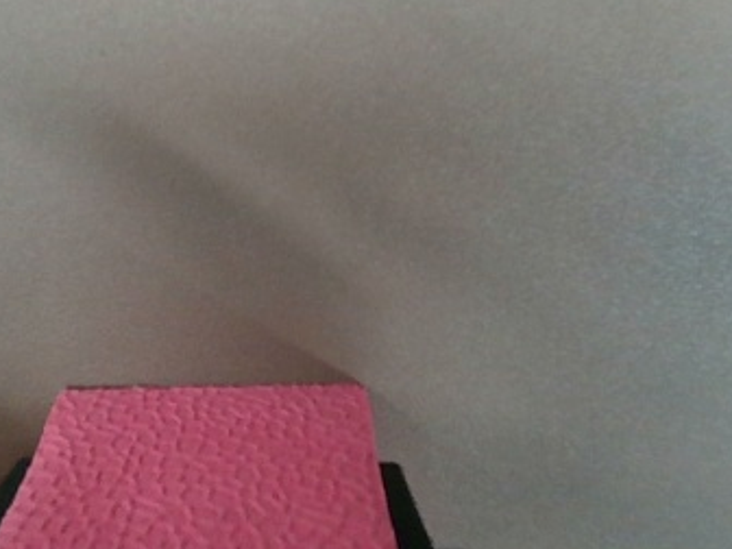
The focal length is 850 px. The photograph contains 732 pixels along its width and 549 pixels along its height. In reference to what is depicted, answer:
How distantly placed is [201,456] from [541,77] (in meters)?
0.088

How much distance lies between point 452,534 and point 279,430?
0.178 feet

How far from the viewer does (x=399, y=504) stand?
0.472ft

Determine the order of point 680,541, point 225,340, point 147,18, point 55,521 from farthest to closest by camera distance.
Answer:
point 680,541, point 225,340, point 147,18, point 55,521

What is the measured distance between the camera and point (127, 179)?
0.153 metres

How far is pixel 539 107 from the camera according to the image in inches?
6.06

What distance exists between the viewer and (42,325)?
0.161m

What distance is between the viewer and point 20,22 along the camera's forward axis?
14.2cm

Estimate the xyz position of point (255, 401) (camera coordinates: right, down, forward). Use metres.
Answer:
(-0.020, 0.023, 0.156)

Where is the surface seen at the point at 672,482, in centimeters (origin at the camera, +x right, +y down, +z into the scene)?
(6.1, 4.1, 18.1)

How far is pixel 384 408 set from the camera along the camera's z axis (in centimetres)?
17.1

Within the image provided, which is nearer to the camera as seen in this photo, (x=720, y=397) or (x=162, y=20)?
(x=162, y=20)

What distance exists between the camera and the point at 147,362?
6.48 inches

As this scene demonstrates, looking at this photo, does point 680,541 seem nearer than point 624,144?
No

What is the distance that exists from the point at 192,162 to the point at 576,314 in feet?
0.256

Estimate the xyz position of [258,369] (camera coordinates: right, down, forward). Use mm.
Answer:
(-21, 19, 167)

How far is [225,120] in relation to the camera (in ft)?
0.493

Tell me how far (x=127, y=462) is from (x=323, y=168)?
62 millimetres

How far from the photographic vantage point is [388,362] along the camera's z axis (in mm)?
168

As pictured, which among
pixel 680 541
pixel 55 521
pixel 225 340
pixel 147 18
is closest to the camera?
pixel 55 521

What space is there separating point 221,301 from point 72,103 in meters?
0.047

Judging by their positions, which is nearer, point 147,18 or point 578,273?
point 147,18
